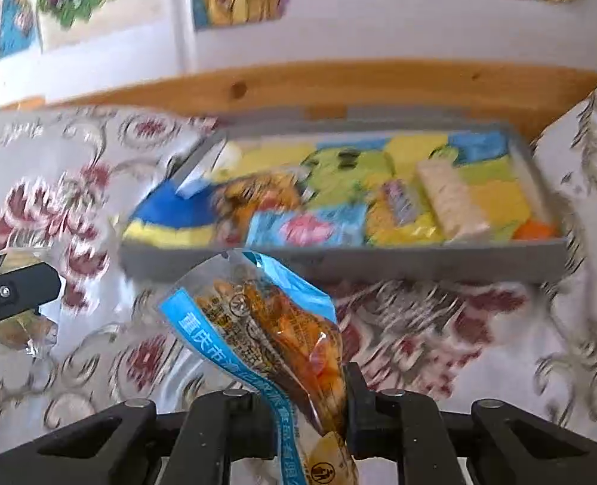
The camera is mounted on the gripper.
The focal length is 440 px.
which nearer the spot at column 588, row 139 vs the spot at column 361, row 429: spot at column 361, row 429
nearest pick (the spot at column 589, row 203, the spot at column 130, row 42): spot at column 589, row 203
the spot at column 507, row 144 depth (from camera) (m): 0.455
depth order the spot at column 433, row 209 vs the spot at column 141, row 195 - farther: spot at column 141, row 195
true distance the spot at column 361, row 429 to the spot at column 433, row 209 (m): 0.266
